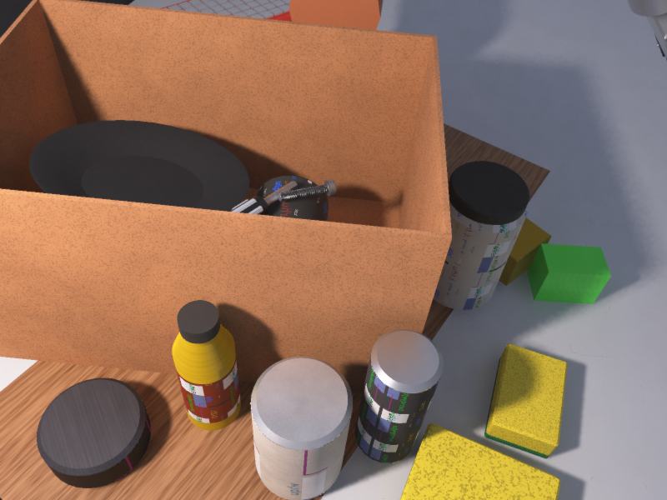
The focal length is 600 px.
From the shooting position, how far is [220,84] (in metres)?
0.622

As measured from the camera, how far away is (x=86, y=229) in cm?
41.8

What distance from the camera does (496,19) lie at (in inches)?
41.57

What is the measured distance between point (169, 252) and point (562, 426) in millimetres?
385

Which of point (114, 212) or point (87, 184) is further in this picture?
point (87, 184)

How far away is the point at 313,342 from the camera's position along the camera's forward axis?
1.653 feet

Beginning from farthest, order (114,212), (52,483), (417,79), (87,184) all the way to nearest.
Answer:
(417,79) → (87,184) → (52,483) → (114,212)

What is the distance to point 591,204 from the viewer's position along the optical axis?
0.756 meters

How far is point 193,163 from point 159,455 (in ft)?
0.911

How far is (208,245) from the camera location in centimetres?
42.1

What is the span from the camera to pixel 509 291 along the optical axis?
0.655m

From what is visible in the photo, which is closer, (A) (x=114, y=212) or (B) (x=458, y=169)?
(A) (x=114, y=212)

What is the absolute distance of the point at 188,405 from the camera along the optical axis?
50.5 cm

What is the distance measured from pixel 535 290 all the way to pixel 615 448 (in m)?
0.174

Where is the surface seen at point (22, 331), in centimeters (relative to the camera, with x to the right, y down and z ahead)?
(-27.1, 7.1, 52.6)

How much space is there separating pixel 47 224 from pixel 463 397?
0.386m

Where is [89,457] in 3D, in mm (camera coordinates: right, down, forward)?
(-191, 162, 472)
